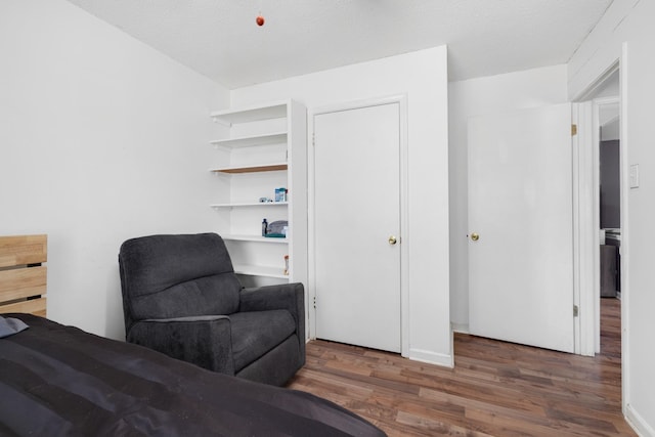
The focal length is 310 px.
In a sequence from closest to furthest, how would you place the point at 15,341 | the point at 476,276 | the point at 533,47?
1. the point at 15,341
2. the point at 533,47
3. the point at 476,276

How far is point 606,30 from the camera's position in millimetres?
1909

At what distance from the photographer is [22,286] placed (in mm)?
1570

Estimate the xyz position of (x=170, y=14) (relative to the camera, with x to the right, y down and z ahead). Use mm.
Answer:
(-1002, -1300, 1994)

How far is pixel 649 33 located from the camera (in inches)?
58.3

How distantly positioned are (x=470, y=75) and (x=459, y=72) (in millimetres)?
138

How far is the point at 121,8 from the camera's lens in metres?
1.93

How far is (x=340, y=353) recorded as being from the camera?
253 cm

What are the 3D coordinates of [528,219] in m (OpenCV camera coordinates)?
(1.69, 0.01, 2.62)

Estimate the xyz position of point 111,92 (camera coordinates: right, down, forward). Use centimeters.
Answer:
(-146, -85, 211)

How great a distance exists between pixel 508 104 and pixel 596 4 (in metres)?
0.98

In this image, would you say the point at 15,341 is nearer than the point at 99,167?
Yes

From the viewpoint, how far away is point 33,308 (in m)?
1.62

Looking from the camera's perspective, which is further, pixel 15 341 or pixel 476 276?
pixel 476 276

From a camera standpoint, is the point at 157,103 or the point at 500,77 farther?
the point at 500,77

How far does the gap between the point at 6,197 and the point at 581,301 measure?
3.84m

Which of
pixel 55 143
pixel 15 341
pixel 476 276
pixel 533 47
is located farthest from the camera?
pixel 476 276

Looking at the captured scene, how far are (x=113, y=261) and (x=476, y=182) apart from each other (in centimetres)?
295

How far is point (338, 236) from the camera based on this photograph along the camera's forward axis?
2.70 metres

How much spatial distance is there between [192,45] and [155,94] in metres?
0.47

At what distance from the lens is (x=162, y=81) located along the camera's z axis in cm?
247

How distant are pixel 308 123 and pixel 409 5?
120 centimetres

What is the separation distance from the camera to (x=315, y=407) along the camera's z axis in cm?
79
